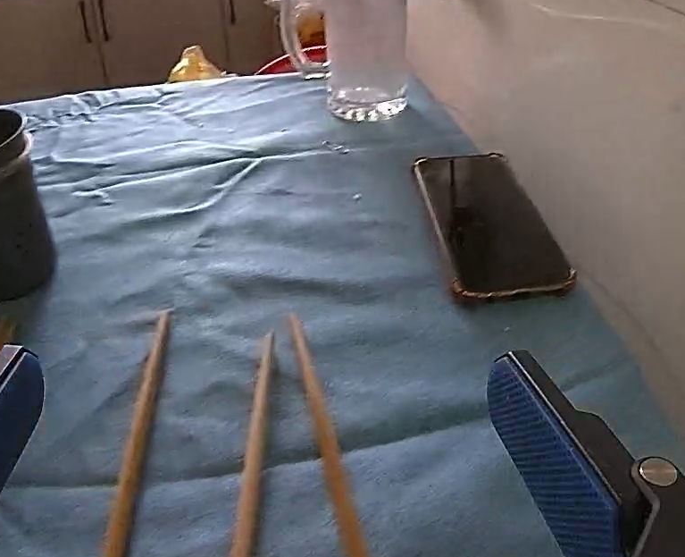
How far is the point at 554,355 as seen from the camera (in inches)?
11.03

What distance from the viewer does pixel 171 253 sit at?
348 mm

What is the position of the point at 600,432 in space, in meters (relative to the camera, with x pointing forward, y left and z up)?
(0.087, -0.046, -0.028)

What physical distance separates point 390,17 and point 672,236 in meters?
0.312

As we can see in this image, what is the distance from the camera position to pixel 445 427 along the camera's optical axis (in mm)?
248

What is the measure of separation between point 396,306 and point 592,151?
0.289m

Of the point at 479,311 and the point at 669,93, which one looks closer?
the point at 479,311

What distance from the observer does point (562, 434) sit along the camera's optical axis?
88 millimetres

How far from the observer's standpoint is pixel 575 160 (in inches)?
19.74

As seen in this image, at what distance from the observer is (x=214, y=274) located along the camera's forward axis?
1.090ft

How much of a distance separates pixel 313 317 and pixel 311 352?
26 mm

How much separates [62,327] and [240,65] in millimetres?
1358

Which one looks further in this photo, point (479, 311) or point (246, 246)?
point (246, 246)

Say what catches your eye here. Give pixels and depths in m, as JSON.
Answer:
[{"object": "wrinkled blue tablecloth", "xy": [204, 221], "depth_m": 0.377}]

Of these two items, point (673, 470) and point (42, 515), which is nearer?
point (673, 470)

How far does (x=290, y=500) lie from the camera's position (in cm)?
21.8

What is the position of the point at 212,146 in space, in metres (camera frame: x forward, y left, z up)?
(0.462, 0.114, 0.115)

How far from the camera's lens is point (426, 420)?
0.827 ft
